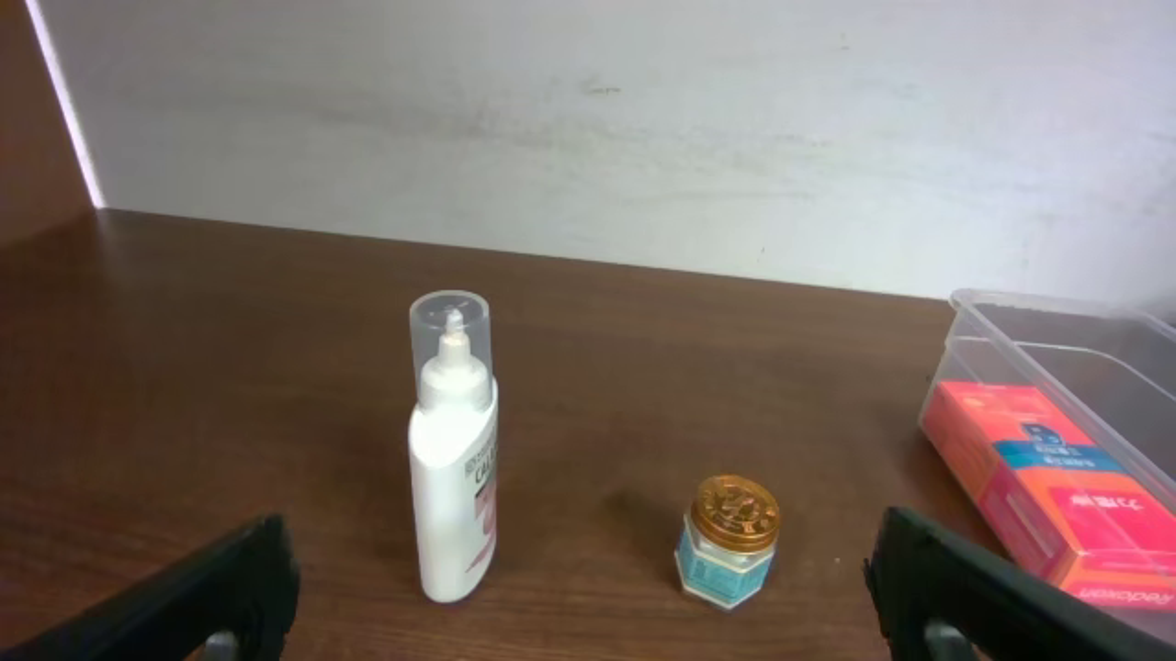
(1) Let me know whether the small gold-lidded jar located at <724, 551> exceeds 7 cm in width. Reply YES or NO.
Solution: NO.
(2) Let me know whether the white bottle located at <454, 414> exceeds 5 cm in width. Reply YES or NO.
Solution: NO.
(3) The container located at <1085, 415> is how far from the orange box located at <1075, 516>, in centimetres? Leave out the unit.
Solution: 5.1
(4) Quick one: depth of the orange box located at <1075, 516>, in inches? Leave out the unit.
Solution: 11.5
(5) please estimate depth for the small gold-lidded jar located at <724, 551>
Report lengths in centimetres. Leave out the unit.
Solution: 26.3
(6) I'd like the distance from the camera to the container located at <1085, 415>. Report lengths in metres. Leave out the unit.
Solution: 0.288
